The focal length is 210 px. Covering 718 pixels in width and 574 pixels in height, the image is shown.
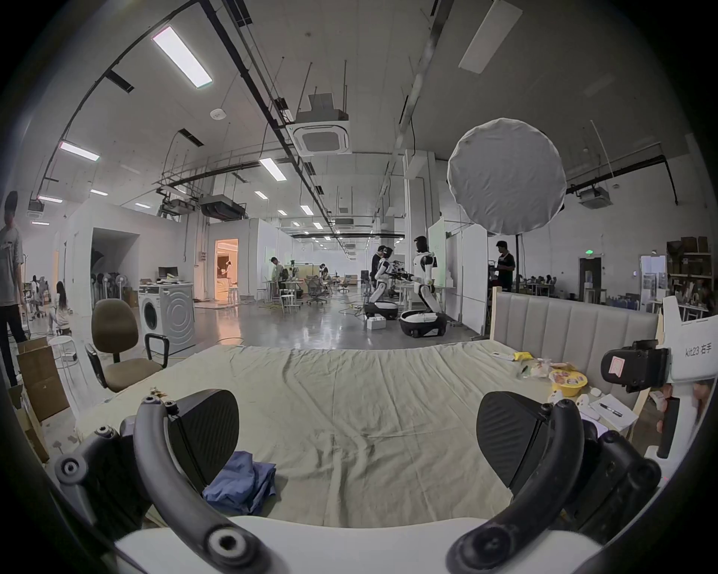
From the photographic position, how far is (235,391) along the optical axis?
0.701 metres

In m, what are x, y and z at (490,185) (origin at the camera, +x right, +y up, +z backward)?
(0.872, 0.681, -1.141)

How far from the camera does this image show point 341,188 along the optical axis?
8006mm

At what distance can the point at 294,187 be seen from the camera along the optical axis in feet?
23.021

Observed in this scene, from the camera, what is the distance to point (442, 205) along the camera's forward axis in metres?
6.474

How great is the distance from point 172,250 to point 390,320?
7.563 meters

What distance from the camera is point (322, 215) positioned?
779.5cm

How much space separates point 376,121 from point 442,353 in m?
6.008

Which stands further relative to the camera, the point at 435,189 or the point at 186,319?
the point at 435,189

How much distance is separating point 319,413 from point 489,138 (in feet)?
5.395

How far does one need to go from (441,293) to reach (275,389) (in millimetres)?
4319

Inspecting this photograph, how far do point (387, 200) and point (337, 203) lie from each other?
2.057 metres

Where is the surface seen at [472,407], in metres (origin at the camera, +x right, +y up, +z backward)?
(0.401, -0.425, -0.612)

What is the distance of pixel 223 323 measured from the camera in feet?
12.778

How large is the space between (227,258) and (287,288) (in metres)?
2.832

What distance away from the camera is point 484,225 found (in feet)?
4.496

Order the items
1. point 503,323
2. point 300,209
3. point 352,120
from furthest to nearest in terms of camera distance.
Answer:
point 300,209 > point 352,120 > point 503,323

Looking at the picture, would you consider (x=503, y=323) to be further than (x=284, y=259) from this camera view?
No

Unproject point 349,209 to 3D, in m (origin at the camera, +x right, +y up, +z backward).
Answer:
(-0.378, 3.143, -8.182)

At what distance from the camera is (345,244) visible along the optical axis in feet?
25.249

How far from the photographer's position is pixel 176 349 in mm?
1885

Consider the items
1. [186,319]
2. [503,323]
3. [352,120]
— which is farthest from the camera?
[352,120]

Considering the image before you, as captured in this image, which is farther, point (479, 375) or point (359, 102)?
point (359, 102)
